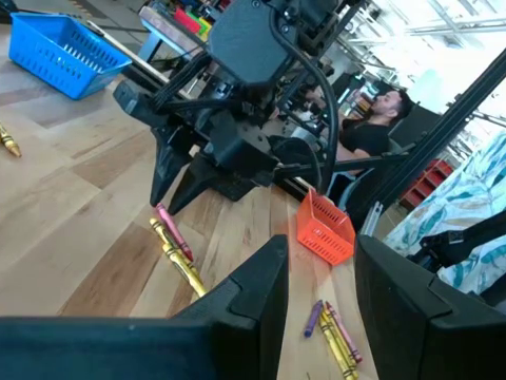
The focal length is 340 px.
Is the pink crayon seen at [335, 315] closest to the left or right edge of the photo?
right
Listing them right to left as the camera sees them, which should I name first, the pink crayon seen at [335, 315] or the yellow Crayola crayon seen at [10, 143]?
the pink crayon
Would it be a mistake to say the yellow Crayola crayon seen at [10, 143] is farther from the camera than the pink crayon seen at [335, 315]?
yes
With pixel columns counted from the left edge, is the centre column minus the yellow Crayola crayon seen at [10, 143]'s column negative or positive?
positive
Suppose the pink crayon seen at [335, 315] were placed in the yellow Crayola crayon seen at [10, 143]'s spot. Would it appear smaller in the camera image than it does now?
no
